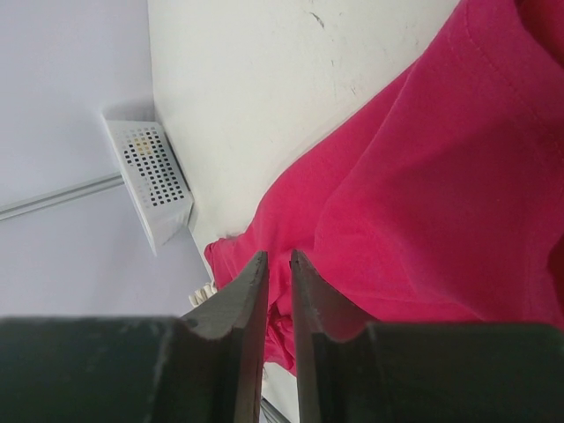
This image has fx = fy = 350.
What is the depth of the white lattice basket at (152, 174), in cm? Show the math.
Real span ≈ 10.8 cm
Opposite edges: (128, 188), (178, 168)
Apparent span = √((178 − 128)² + (188 − 168)²) = 54 px
Depth = focal length × real span / apparent span = 350 × 10.8 / 54 = 70.0 cm
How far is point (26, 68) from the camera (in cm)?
48.8
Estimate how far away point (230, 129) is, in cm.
36.6
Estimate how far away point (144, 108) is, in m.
0.720
